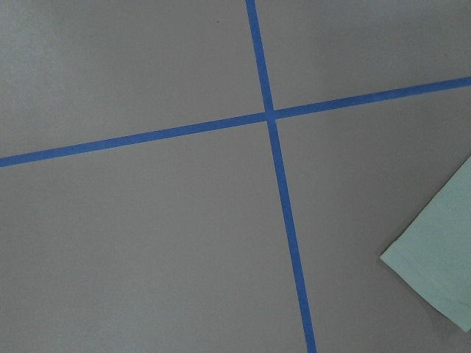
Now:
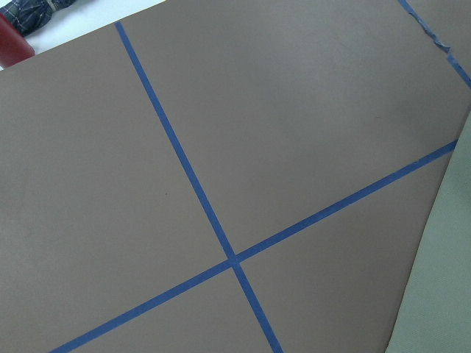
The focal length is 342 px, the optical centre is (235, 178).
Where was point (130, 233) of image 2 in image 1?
[169, 53]
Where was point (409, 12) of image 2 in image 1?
out of view
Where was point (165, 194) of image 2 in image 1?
[218, 22]
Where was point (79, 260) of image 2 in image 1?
[109, 66]
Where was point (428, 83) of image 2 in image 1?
out of view
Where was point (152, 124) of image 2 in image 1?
out of view
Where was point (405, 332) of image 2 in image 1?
[417, 234]
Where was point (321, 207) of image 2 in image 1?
[381, 88]
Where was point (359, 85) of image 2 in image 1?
out of view
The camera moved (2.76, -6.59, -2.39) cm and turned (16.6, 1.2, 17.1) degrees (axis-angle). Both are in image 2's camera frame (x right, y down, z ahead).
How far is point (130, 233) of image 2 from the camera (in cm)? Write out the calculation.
In image 1: (169, 53)
Lens distortion: small
Corrected for the turn = (169, 53) rotated by (-16.6, -1.2, -17.1) degrees = (147, 180)
Shift in y = 180 - 233 = -53 px
Pixels from centre = 180 - 178 = 2 px
Depth = (focal length * move down - pixels from centre * move ahead) / shift = (342 * (-6.59) - 2 * (-2.39)) / (-53) = (-2253.78 - (-4.78)) / (-53) = -2249 / (-53) = 42.4 cm
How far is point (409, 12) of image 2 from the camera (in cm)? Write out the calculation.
In image 1: out of view, so can't triangulate
Depth: about 51.1 cm
